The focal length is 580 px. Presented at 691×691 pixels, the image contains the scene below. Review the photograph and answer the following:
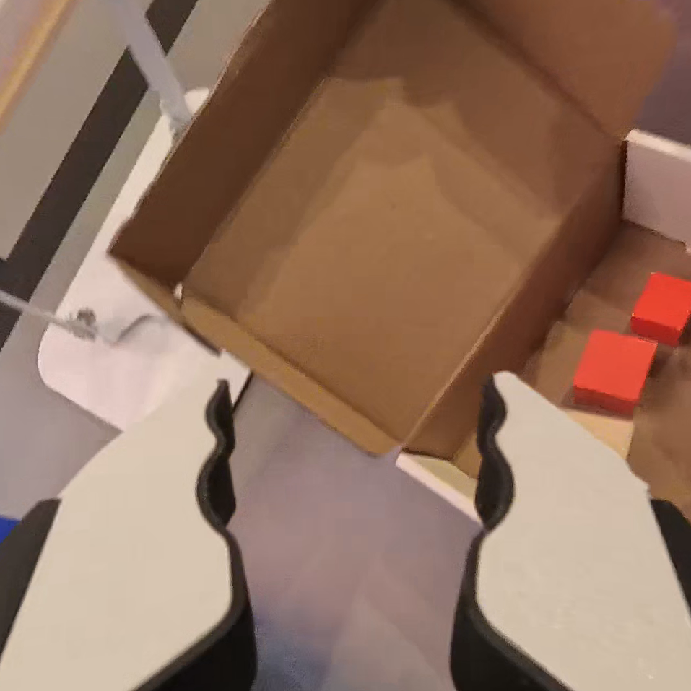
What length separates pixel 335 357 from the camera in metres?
0.224

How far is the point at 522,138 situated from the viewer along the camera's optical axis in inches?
9.08

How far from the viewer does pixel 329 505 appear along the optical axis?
28.4cm

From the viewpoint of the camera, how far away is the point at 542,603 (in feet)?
0.226

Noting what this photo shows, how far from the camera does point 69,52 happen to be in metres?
0.515

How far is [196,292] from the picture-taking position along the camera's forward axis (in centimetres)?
22.0

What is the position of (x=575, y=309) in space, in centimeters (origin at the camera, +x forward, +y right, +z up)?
(27.2, 10.7, 1.4)

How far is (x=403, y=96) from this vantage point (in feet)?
0.744

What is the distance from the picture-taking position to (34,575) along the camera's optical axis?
7.4 centimetres

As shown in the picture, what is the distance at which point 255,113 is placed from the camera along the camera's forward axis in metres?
0.202

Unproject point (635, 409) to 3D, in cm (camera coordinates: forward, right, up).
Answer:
(24.4, 12.4, -2.9)

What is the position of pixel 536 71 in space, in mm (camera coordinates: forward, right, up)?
(230, 71, 98)
